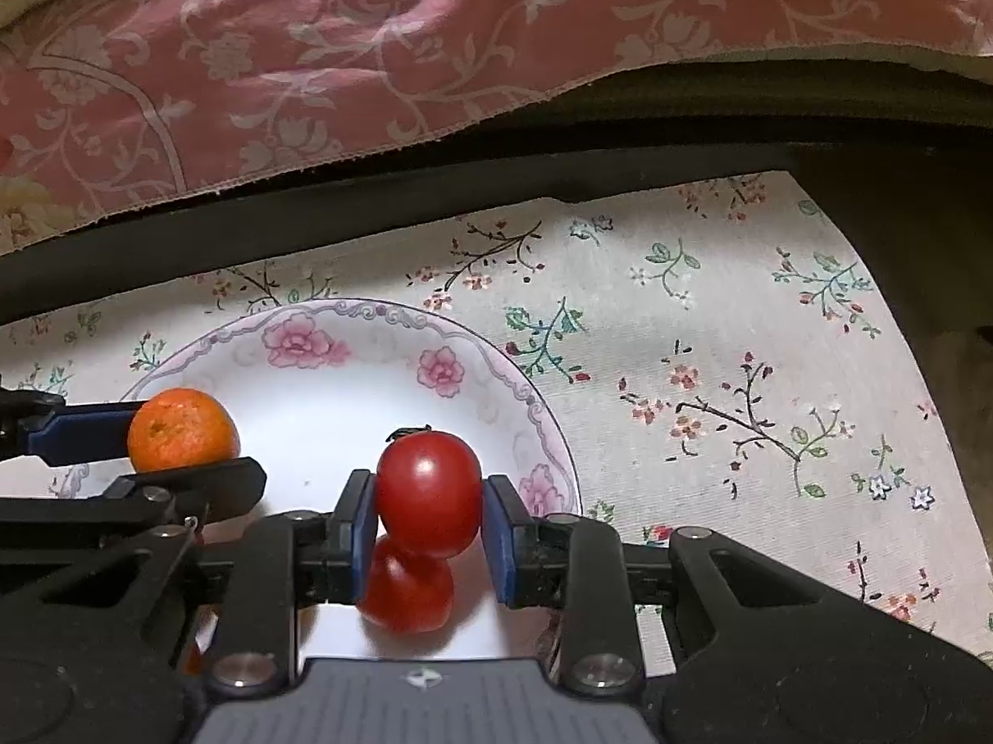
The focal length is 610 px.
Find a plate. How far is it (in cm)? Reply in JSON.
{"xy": [315, 383], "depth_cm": 22.4}
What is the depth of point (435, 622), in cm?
15.4
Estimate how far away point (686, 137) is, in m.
0.228
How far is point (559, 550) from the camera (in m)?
0.100
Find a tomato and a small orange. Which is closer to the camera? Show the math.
Tomato: pixel (428, 474), depth ≈ 13.4 cm
Small orange: pixel (182, 427), depth ≈ 17.1 cm
Comparison: 13.4 < 17.1
Closer to the camera: tomato
